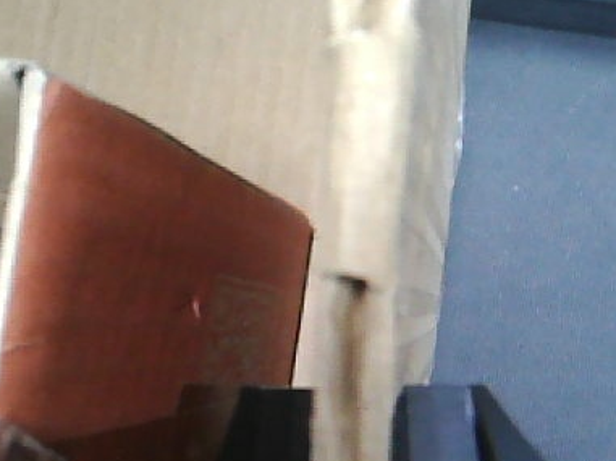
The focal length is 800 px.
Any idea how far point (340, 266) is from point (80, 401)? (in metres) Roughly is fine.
0.05 m
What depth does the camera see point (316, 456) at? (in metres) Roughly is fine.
0.09 m
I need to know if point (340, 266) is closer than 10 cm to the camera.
Yes
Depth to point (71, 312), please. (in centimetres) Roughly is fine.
11 cm
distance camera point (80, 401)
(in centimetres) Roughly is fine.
12 cm
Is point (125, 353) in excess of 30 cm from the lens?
No
